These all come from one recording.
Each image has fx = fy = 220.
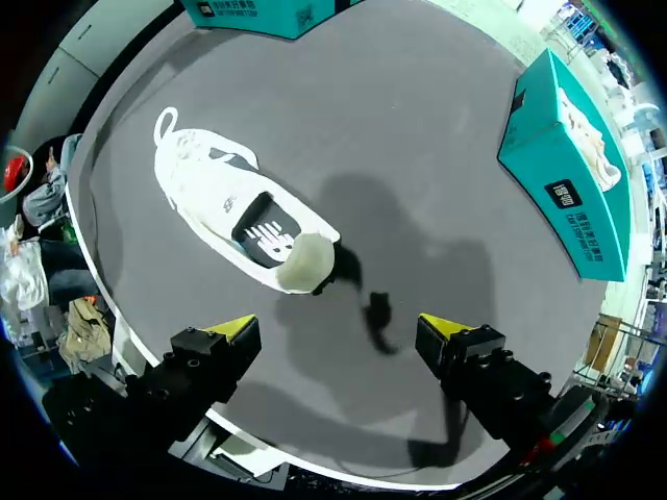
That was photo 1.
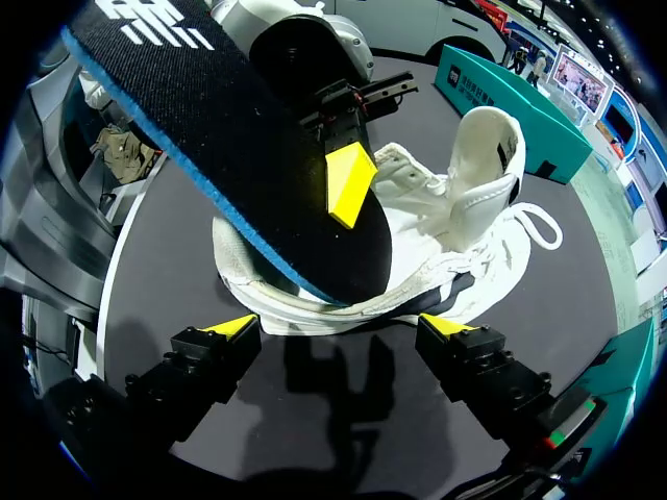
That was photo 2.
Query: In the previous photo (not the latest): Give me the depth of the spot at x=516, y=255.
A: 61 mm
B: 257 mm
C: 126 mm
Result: B
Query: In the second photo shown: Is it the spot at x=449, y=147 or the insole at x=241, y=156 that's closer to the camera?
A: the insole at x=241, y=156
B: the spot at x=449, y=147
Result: A
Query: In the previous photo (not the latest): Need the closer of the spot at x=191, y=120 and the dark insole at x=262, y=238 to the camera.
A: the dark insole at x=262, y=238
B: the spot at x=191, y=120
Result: A
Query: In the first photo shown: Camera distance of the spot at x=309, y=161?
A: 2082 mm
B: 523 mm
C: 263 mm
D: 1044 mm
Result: C
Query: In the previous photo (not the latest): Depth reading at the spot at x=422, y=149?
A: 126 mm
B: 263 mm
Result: B
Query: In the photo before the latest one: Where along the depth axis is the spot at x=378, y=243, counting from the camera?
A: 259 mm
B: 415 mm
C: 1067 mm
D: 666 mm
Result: A
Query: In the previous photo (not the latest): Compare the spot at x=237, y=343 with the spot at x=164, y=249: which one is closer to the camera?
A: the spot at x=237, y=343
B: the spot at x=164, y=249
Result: A
